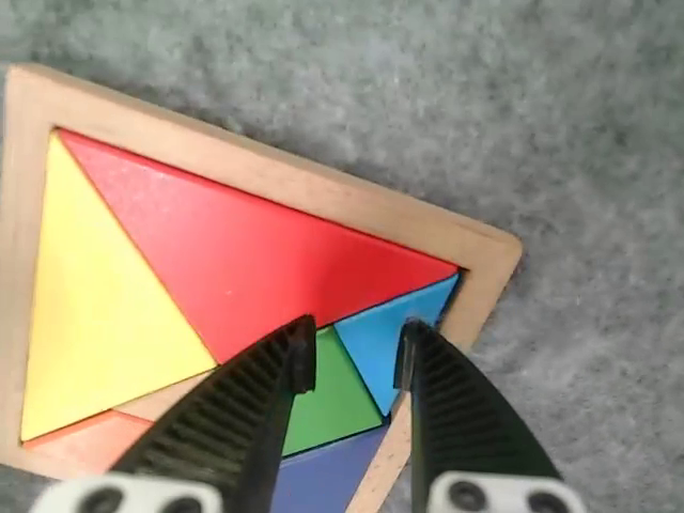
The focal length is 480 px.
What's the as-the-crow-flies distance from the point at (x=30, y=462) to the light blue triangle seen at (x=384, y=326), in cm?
Looks like 12.0 cm.
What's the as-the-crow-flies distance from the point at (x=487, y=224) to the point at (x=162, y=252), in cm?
Looks like 8.2 cm.
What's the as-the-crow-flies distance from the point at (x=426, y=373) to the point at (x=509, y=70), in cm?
Looks like 7.0 cm.
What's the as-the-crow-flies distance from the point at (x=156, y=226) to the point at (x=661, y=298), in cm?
Looks like 13.3 cm.
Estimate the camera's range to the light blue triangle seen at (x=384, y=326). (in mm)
I'd estimate 127 mm.
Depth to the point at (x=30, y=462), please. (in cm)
Roughly 15.2 cm from the viewpoint.
